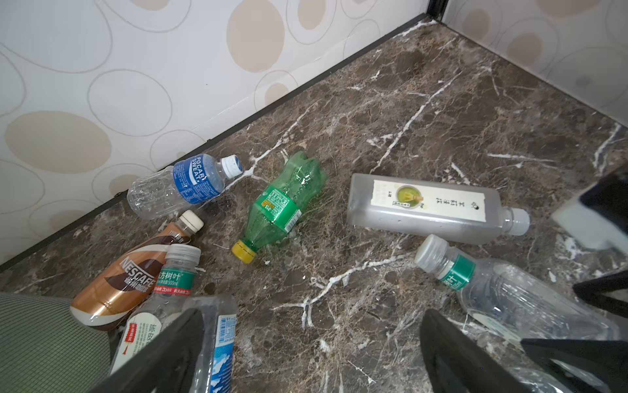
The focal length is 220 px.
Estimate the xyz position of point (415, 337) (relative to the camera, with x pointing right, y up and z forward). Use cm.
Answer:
(12.0, -15.2, 25.4)

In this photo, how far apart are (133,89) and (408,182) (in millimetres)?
415

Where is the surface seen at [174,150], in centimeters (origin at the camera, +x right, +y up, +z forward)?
(-26.7, 8.3, 42.9)

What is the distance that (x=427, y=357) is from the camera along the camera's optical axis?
0.089m

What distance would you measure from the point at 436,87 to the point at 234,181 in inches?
15.53

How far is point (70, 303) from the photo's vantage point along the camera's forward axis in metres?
0.283

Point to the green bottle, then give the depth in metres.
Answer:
(282, 204), 0.281 metres

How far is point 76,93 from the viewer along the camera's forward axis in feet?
0.981

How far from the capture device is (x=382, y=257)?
0.294m

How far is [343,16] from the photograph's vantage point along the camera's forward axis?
0.430 metres

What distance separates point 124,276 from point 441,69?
1.935 ft

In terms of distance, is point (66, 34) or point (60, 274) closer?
point (66, 34)

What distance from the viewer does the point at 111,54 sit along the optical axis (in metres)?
0.292

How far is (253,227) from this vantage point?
28.5 centimetres

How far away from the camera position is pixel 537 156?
32.2 cm

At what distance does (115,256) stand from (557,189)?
0.655 meters

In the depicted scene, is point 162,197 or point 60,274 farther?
point 60,274

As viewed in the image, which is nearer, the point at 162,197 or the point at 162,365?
the point at 162,365
